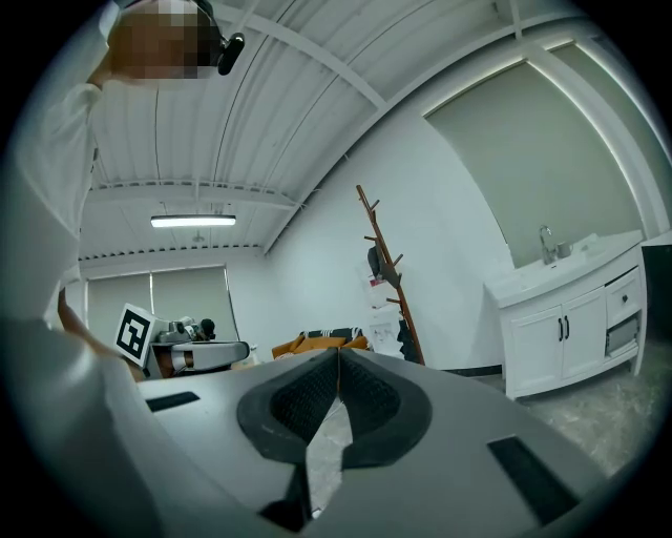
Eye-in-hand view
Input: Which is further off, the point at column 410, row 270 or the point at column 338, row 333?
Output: The point at column 338, row 333
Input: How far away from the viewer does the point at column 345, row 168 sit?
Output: 1.88 m
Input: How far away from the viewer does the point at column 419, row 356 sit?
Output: 0.77 m
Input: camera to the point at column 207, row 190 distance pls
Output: 1.63 m
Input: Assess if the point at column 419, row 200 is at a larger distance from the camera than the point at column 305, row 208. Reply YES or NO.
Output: NO
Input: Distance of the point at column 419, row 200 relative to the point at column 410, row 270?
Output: 0.66 m
